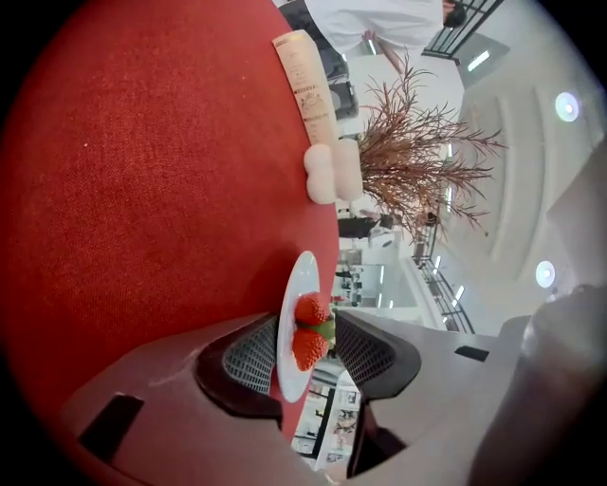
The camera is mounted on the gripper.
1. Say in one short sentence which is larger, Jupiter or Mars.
Jupiter is larger than Mars.
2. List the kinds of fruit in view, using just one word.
Strawberries
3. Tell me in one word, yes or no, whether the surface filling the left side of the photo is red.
Yes
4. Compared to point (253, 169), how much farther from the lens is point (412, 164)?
It's 5.2 cm deeper.
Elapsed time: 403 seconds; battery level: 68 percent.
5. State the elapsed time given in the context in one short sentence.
The elapsed time is 403 seconds.
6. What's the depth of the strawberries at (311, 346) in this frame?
11.2 cm.
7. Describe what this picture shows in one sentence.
A gripper reaches toward a white plate of strawberries on a red-covered table, with dried branches and a bright indoor space beyond.
